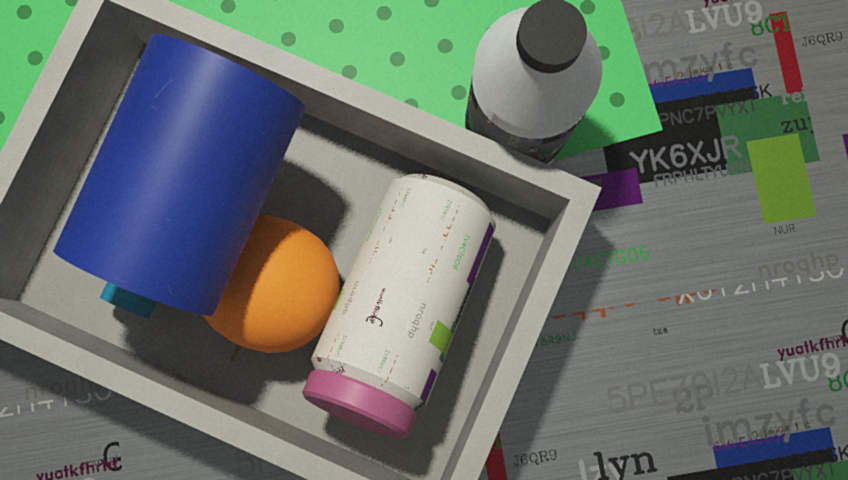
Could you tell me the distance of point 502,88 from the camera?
43.8 cm

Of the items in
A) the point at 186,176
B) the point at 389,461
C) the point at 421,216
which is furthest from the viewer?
the point at 389,461

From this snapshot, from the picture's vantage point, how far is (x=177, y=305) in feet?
1.368

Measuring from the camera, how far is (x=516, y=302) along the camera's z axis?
0.550 m

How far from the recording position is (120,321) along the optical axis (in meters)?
0.551

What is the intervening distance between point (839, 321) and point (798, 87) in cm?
14.7

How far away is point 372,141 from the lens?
0.563 meters

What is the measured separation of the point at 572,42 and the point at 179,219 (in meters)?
0.190

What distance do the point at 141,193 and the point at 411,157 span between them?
19.5 cm

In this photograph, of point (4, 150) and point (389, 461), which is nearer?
point (4, 150)

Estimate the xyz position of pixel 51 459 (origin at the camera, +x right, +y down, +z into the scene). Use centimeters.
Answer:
(-22.1, 13.0, 54.6)

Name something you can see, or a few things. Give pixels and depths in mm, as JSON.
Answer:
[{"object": "mug", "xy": [180, 176], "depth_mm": 409}, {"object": "jar", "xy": [400, 305], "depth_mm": 474}]

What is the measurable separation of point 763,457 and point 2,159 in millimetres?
462

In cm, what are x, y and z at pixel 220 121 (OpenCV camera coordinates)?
(-9.1, -5.3, 41.2)

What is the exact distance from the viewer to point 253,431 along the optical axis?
47.2 cm

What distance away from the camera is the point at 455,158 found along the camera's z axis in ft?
1.675

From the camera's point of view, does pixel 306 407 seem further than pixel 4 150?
Yes

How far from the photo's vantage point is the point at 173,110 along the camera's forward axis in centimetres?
40.9
